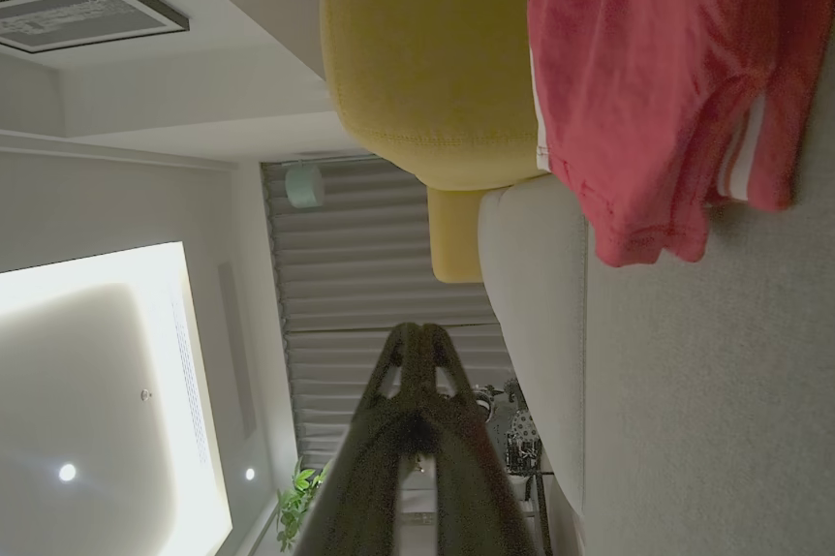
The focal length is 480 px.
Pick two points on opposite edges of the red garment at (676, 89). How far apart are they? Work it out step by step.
True span ≈ 12.2 cm
Edge pixels: (537, 89), (815, 89)
Apparent span = 815 - 537 = 278 px
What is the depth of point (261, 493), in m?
4.130
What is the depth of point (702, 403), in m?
0.248
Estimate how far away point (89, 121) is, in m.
1.950
